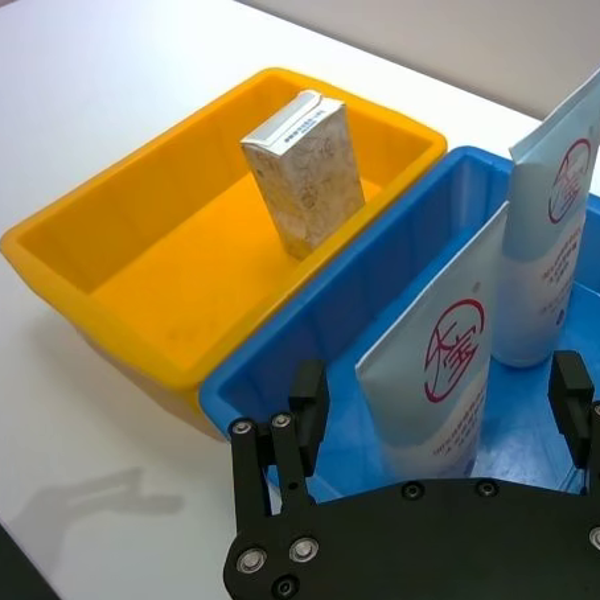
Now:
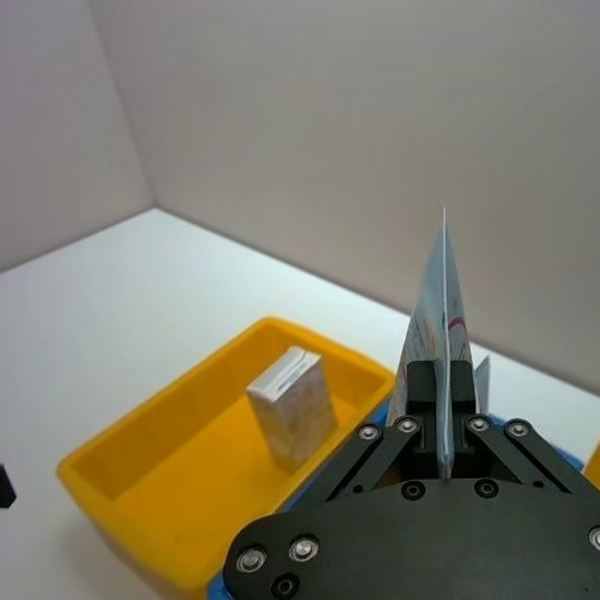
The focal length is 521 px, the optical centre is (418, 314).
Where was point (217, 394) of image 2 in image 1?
[210, 168]
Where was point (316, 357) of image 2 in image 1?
[337, 103]
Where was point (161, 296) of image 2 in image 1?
[137, 59]
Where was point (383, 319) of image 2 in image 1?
[421, 89]
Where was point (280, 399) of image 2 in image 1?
[289, 154]
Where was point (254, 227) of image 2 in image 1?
out of view
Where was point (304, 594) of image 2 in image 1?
on the gripper
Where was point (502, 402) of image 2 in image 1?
hidden
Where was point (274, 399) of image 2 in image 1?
[279, 153]
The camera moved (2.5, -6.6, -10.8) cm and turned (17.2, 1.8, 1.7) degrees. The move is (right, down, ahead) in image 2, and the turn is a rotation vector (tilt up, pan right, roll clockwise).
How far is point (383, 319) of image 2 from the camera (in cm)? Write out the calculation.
Match in image 1: (421, 89)
Lens distortion: small
Corrected for the turn = (421, 89) rotated by (-17.2, -1.8, -1.7) degrees = (401, 258)
Shift in y = 258 - 319 = -61 px
Pixels from centre = 258 - 314 = -56 px
Depth = (focal length * move down - pixels from centre * move ahead) / shift = (521 * (-6.6) - (-56) * (-10.8)) / (-61) = (-3438.6 - 604.8) / (-61) = -4043.4 / (-61) = 66.3 cm
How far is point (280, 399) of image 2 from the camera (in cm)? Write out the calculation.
Match in image 1: (289, 154)
Lens distortion: small
Corrected for the turn = (289, 154) rotated by (-17.2, -1.8, -1.7) degrees = (275, 318)
Shift in y = 318 - 399 = -81 px
Pixels from centre = 318 - 314 = 4 px
Depth = (focal length * move down - pixels from centre * move ahead) / shift = (521 * (-6.6) - 4 * (-10.8)) / (-81) = (-3438.6 - (-43.2)) / (-81) = -3395.4 / (-81) = 41.9 cm
